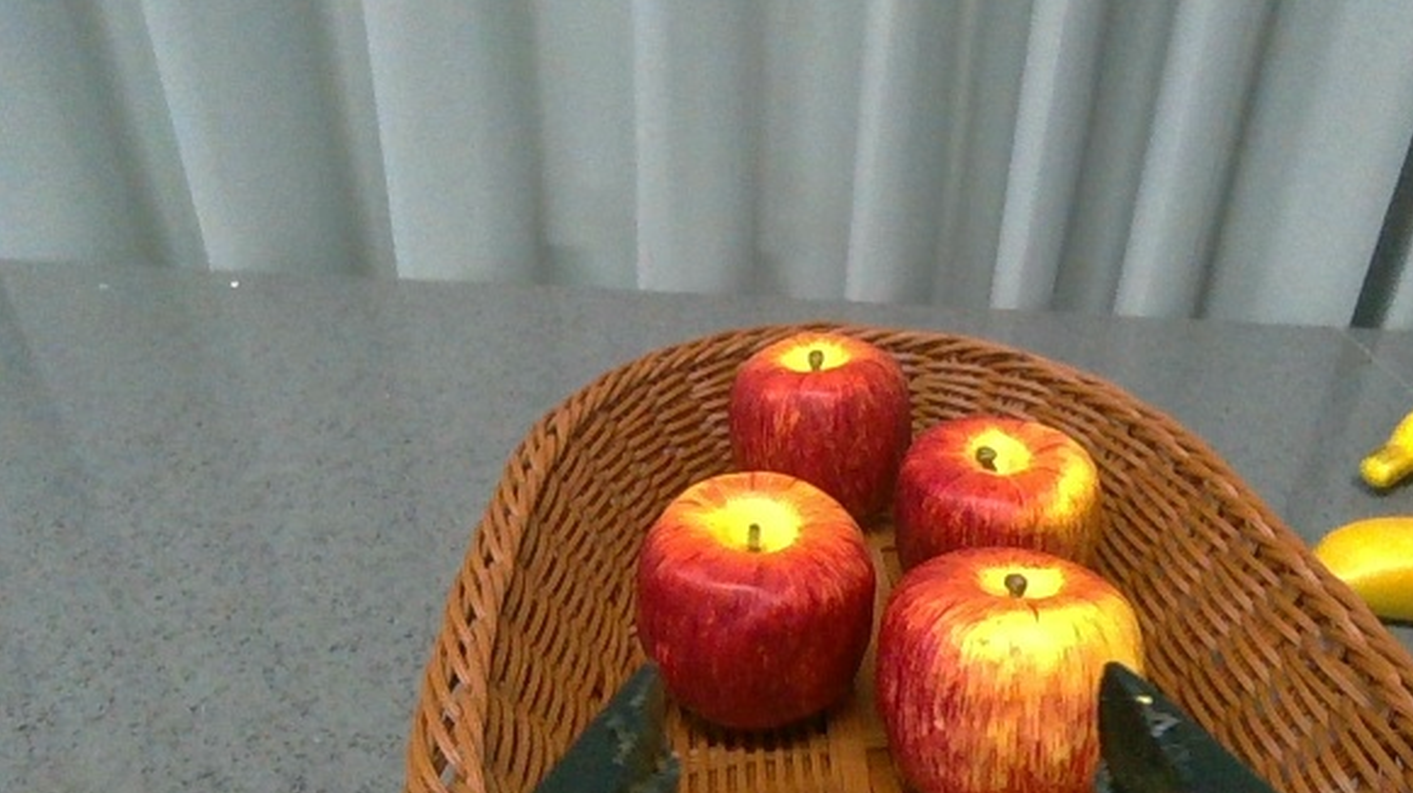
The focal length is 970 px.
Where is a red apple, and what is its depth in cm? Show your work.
Location: (983, 477)
Edge pixels: (897, 493), (1099, 488)
Span in pixels = sqrt((1099 - 897)^2 + (493 - 488)^2) = 202 px
Actual span: about 6.4 cm
Distance = focal length * actual span / span in pixels = 970 * 6.4 / 202 = 30.7 cm
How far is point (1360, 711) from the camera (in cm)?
23.3
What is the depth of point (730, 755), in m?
0.279
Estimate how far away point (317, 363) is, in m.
0.537
